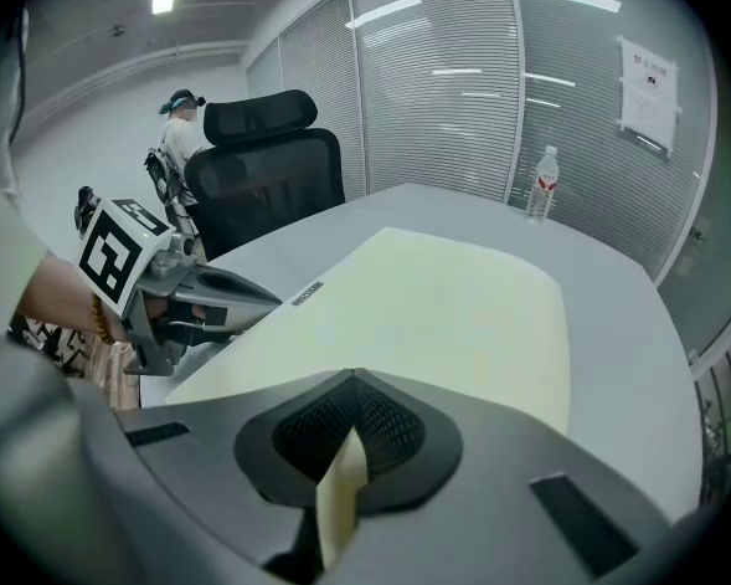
Please report the distance between the lens and the spot at (303, 142). A rough figure will do. Don't use digits.
forty-nine centimetres
camera to the black office chair distance pls
A rough figure will do. Don't use digits.
forty-five centimetres
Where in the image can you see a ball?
no ball in view
